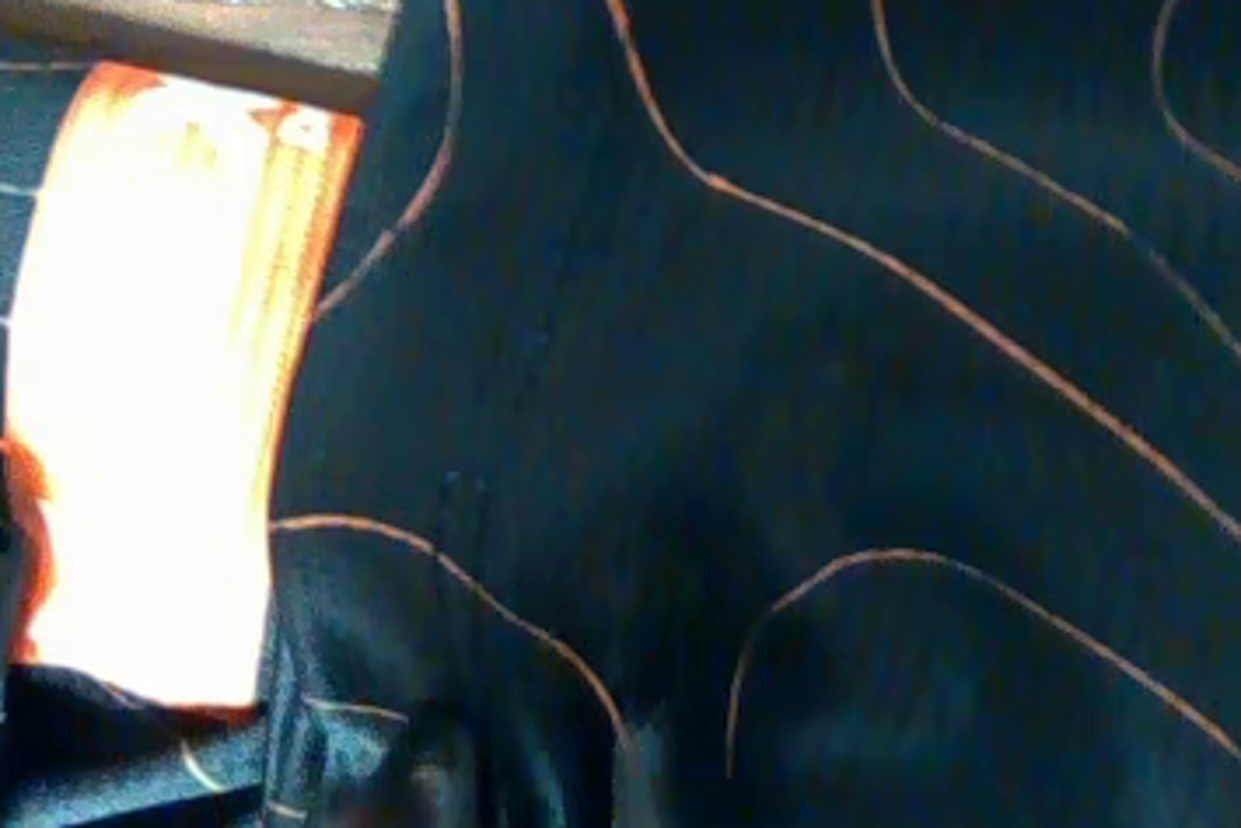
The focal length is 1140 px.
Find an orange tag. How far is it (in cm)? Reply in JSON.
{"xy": [194, 179], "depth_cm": 9.5}
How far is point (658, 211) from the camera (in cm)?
9.4
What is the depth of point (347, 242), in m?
0.095
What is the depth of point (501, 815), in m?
0.092
